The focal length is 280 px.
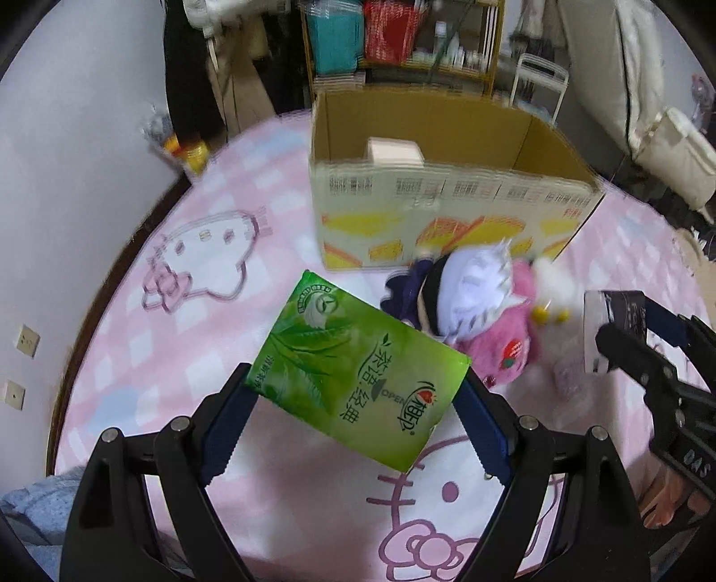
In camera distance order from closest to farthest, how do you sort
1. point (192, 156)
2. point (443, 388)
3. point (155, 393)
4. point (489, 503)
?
1. point (443, 388)
2. point (489, 503)
3. point (155, 393)
4. point (192, 156)

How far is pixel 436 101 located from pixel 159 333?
37.1cm

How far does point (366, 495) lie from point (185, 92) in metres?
1.111

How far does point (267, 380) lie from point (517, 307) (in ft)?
0.588

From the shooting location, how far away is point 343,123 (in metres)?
0.257

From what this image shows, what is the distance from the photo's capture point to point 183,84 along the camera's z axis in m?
0.598

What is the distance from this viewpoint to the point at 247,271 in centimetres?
24.9

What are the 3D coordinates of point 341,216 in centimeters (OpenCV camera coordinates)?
(-0.9, -5.4, 19.5)

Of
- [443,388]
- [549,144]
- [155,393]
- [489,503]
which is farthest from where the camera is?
[549,144]

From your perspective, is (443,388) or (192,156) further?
(192,156)

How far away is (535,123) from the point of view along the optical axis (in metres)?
0.218

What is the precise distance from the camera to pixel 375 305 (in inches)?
9.11

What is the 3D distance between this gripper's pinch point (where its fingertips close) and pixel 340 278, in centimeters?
12.3

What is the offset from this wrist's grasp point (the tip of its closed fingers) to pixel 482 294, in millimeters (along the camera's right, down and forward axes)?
(77, -33, 24)

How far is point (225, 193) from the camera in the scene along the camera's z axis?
1.082 ft

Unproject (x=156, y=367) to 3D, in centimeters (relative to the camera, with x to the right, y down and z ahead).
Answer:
(-18.2, 7.0, 20.1)

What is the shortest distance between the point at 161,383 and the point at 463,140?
1.336 ft

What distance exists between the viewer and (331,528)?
138 mm

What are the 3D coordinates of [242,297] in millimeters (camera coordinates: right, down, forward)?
(-101, 5, 236)

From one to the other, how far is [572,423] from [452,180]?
0.772 ft

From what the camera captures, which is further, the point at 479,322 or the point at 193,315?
the point at 193,315

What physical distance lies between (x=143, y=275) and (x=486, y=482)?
40.9 cm

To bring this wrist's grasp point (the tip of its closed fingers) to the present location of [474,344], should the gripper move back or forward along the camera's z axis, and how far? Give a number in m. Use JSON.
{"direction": "forward", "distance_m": 0.039}

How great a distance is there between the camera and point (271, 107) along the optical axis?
0.854m

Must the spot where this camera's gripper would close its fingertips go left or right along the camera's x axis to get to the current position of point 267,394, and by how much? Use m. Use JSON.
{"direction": "left", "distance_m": 0.032}

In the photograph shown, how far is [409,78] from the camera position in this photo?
80.7 cm
